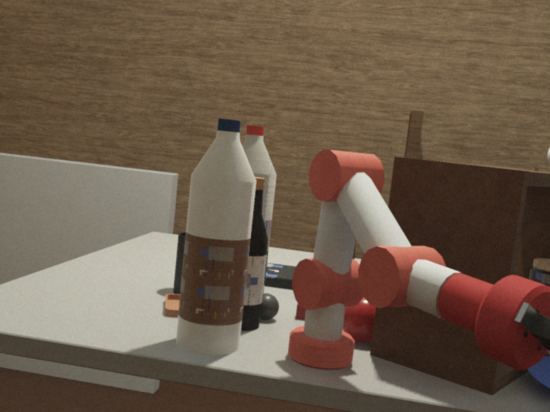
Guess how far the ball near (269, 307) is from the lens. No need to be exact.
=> 1.02 m
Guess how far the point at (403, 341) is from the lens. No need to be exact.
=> 0.89 m
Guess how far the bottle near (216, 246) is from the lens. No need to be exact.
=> 0.83 m
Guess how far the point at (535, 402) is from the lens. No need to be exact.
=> 0.81 m
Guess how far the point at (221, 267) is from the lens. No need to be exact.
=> 0.84 m
